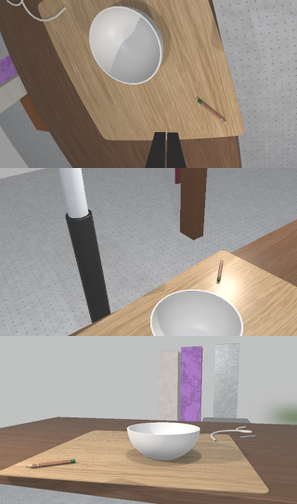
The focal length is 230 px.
Estimate how far from the lens the spot at (96, 87) is. Roughly is fine. Spell it out. Sixty centimetres.
Estimate the distance between the camera and the pencil @ (212, 111). Roughly is fine. Spell it out. Forty-seven centimetres.
What's the camera depth reading for the bowl @ (126, 44)? Roughly is fine. Spell it out. Forty-eight centimetres.
Depth-wise, the spot at (134, 109) or the spot at (171, 22): which comes first? The spot at (171, 22).
how far is it the bowl @ (126, 44) to the pencil @ (212, 111)
Roughly is fine. Spell it out. Twenty-four centimetres.
Which object lies further away from the lens, the spot at (85, 47) or the spot at (240, 125)? The spot at (85, 47).
In this image, is the spot at (120, 135) over 100 centimetres away from the camera? Reply YES or NO. NO.
The spot at (171, 22) from the spot at (134, 109), distance? Roughly is fine. Spell it out. Twenty-six centimetres.
